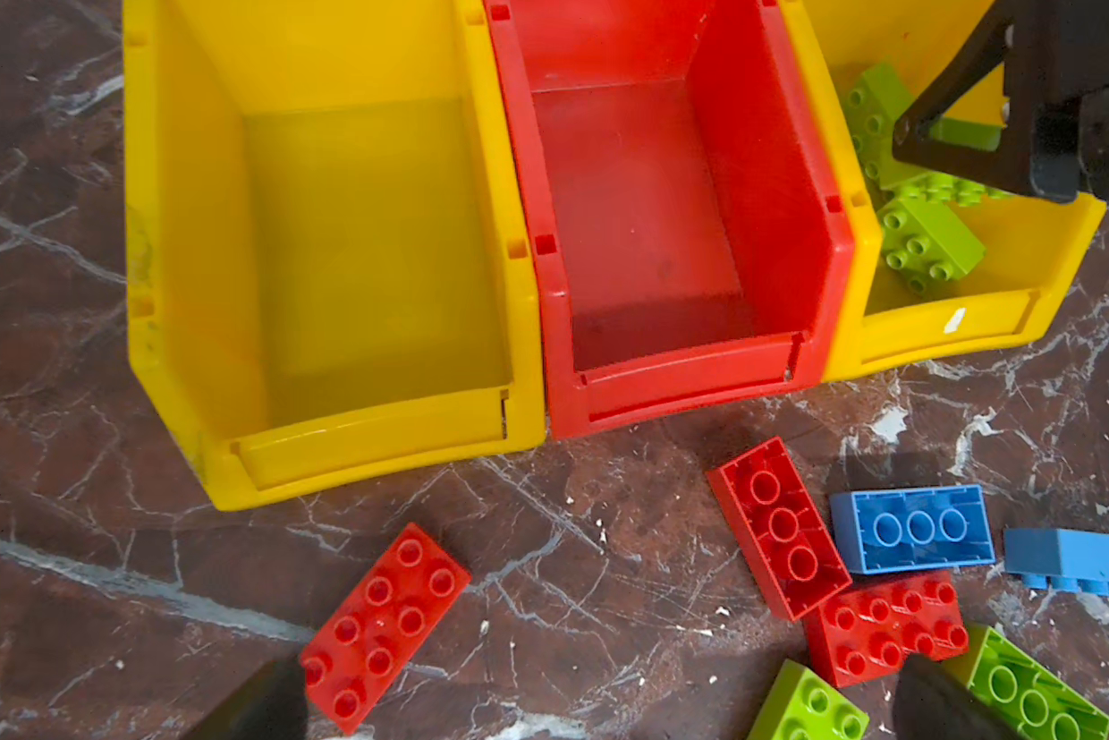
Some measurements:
If one sentence says the small lime green lego @ x=933, y=250 is not left of centre and another says the small lime green lego @ x=933, y=250 is not right of centre, which sentence is correct, the second or the first? the first
Would the small lime green lego @ x=933, y=250 slide through a gap that the red container @ x=676, y=182 only barely fits through? yes
To describe the small lime green lego @ x=933, y=250 compared to the red container @ x=676, y=182 in real life, which word is inaccurate, bigger or smaller? bigger
